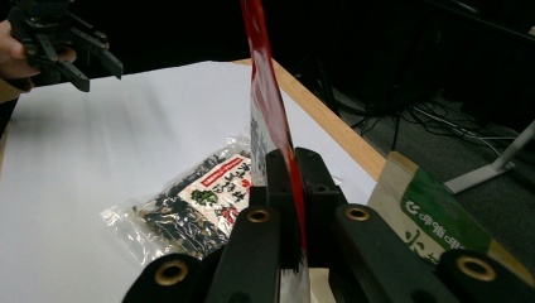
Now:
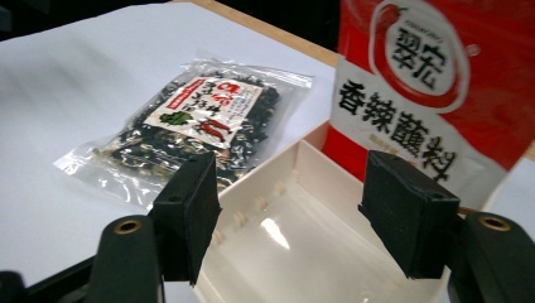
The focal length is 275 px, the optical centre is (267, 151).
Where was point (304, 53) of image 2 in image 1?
[344, 147]
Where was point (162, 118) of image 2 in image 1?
[193, 194]
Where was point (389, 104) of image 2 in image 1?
hidden
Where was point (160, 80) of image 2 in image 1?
[208, 145]
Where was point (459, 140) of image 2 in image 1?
out of view
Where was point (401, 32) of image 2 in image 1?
hidden
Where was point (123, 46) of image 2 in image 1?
[189, 102]
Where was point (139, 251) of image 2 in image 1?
on the gripper
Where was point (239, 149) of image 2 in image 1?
hidden
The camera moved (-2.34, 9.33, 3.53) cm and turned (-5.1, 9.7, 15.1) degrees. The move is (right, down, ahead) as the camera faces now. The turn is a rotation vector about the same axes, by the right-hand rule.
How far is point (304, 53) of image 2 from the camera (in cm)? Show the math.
Same point in image 1: (344, 147)
Lens distortion: small
With the camera's turn undone = (344, 147) rotated by (5.1, -9.7, -15.1) degrees = (290, 110)
Parallax in y = 110 - 53 = 57 px
Pixels from centre = 110 - 151 = -41 px
Depth = (focal length * move down - pixels from centre * move ahead) / parallax = (275 * 9.33 - (-41) * 3.53) / 57 = (2565.75 - (-144.73)) / 57 = 2710.48 / 57 = 47.6 cm
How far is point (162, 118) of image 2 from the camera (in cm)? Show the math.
Same point in image 1: (193, 194)
Lens distortion: small
With the camera's turn undone = (193, 194) rotated by (5.1, -9.7, -15.1) degrees = (154, 196)
Parallax in y = 196 - 118 = 78 px
Pixels from centre = 196 - 151 = 45 px
Depth = (focal length * move down - pixels from centre * move ahead) / parallax = (275 * 9.33 - 45 * 3.53) / 78 = (2565.75 - 158.85) / 78 = 2406.9 / 78 = 30.9 cm
